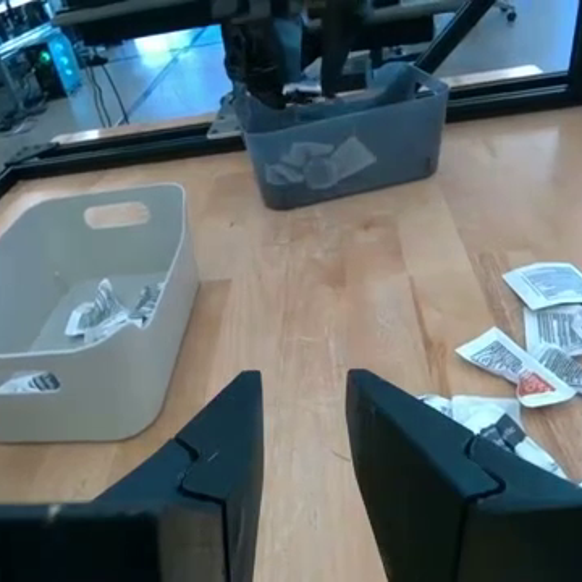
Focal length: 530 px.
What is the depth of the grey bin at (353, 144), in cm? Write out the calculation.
Actual size ≈ 18.3 cm
Edge pixels: (249, 155), (444, 114)
Size in pixels = √((444 − 249)² + (155 − 114)²) = 199 px
Distance from the camera = focal length × actual size / size in pixels = 530 × 18.3 / 199 = 48.7 cm
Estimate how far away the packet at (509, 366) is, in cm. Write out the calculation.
Actual size ≈ 5.8 cm
Edge pixels: (475, 339), (556, 403)
Size in pixels = √((556 − 475)² + (403 − 339)²) = 103 px
Distance from the camera = focal length × actual size / size in pixels = 530 × 5.8 / 103 = 29.8 cm
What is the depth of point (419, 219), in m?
0.457
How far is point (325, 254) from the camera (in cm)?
43.9
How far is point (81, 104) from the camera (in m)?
3.986
